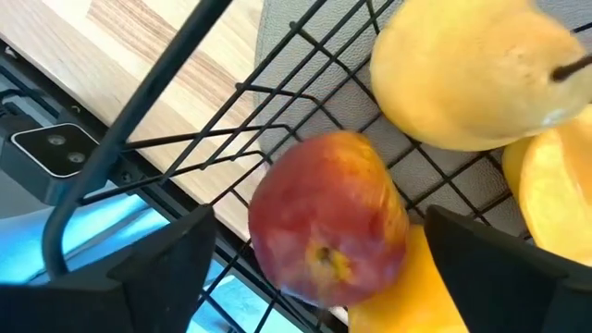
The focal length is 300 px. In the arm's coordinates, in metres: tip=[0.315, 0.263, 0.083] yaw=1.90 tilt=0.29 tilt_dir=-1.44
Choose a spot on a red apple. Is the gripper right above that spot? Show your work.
Red apple: at (328, 229)
Going straight down, the gripper lands at: (322, 217)
Error right in the image ≈ 0.003 m
Error up in the image ≈ -0.003 m
Image right, in the arm's axes = (cos(yaw), sin(yaw)) = (cos(1.90), sin(1.90)) = (-0.323, 0.946)
Image up, in the arm's axes = (-sin(yaw), cos(yaw)) = (-0.946, -0.323)
Move = error right × image right + error up × image up = 0.003 × (-0.323, 0.946) + (-0.003) × (-0.946, -0.323) = (0.002, 0.004) m
New position = tip + move = (0.315, 0.263) + (0.002, 0.004) = (0.317, 0.267) m
Distance to move = √(0.002² + 0.004²) = 0.004 m
Lined up (within 0.02 m)? 0.004 < 0.02, so yes
